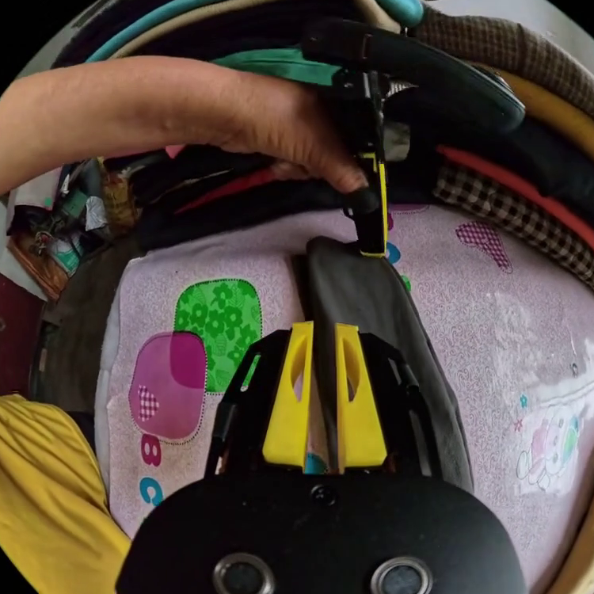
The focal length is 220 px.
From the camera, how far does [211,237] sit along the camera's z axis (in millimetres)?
230

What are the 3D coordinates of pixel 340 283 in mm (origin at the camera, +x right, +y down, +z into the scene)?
(33, -11, 170)

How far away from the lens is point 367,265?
0.17 m

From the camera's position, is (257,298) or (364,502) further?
(257,298)

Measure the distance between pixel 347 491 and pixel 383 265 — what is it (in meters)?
0.16

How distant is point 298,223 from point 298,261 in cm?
4.5

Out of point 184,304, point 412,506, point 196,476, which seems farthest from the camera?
point 184,304

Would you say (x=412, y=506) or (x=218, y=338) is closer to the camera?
(x=412, y=506)

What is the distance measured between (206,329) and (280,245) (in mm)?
100

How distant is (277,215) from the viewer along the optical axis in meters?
0.22

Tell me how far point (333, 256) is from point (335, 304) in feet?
0.14

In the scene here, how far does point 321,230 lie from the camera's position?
204 mm

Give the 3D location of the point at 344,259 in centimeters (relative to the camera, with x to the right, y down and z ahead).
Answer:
(3.8, -3.1, 17.7)

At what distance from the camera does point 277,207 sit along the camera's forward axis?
0.22m

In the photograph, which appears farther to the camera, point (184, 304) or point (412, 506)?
point (184, 304)

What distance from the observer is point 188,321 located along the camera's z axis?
192 mm

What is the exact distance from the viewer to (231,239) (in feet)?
0.72

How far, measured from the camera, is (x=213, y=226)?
228 millimetres

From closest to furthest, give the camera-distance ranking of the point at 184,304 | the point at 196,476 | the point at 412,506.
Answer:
the point at 412,506, the point at 196,476, the point at 184,304

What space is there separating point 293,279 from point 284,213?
77 mm

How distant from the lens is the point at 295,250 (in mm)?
200

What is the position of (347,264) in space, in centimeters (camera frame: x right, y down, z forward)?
(4.0, -2.7, 17.6)
